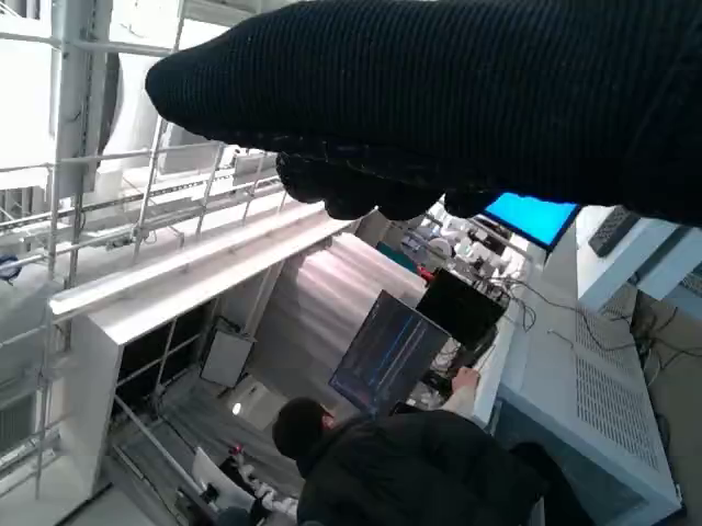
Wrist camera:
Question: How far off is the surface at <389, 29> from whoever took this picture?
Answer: Looks like 5.9 cm.

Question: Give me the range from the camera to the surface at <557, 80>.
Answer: Its depth is about 5.2 cm.

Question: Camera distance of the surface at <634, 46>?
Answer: Approximately 4.7 cm.

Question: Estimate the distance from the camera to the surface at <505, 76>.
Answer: It's 5.4 cm away.

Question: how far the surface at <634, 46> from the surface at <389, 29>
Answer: Close to 2.9 cm.

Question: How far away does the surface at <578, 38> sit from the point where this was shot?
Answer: About 5.0 cm.

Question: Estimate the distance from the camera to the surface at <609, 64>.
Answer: Close to 4.9 cm.

